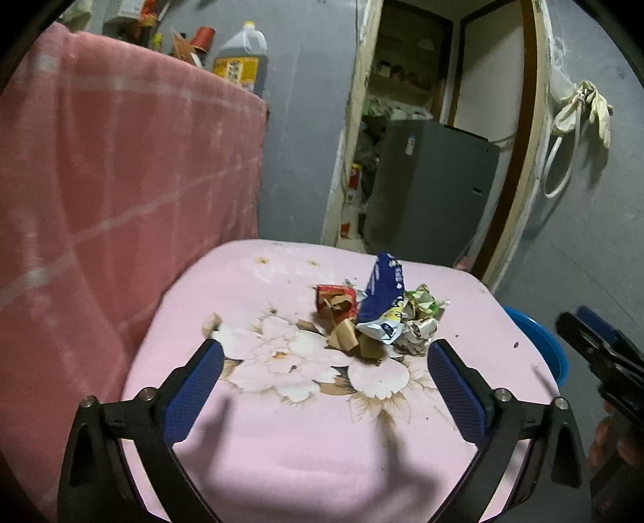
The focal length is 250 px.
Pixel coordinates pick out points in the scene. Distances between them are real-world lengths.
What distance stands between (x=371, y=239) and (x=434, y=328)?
1336mm

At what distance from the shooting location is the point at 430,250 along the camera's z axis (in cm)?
120.9

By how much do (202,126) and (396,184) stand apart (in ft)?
3.62

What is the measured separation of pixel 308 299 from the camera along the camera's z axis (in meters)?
0.27

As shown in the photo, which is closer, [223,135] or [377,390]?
[377,390]

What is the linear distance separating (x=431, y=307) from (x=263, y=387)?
185mm

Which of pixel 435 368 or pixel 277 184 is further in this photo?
pixel 277 184

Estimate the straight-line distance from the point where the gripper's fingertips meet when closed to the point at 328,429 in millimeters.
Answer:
71

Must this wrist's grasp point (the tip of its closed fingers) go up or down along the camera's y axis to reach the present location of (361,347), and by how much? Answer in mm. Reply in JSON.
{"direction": "down", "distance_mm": 28}

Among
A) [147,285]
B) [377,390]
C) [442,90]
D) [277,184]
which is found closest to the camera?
[377,390]

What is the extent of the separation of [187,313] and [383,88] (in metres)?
2.04

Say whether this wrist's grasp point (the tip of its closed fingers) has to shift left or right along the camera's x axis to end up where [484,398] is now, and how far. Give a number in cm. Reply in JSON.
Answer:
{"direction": "right", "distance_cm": 5.3}

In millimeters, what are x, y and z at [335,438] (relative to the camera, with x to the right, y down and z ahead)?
(8, 110, 135)

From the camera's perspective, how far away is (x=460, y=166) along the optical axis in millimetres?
976

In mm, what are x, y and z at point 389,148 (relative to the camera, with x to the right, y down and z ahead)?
(377, -693, 1241)

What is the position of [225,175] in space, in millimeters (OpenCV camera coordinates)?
(-156, -152, 350)

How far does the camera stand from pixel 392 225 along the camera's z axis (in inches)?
47.35

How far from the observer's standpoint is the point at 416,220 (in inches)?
43.80

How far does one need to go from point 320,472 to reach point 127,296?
0.21 m

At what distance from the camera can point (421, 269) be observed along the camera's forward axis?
37.9 centimetres

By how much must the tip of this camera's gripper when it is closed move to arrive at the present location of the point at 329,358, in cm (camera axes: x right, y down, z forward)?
(0.6, 3.7, 6.4)

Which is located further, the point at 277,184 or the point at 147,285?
the point at 277,184

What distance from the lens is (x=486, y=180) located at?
1.02 meters

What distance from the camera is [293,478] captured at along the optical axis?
10.8cm

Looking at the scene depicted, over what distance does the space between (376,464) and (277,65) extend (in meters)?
0.78

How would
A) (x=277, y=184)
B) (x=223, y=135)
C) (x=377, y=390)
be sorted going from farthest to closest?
(x=277, y=184)
(x=223, y=135)
(x=377, y=390)

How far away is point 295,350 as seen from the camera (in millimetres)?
196
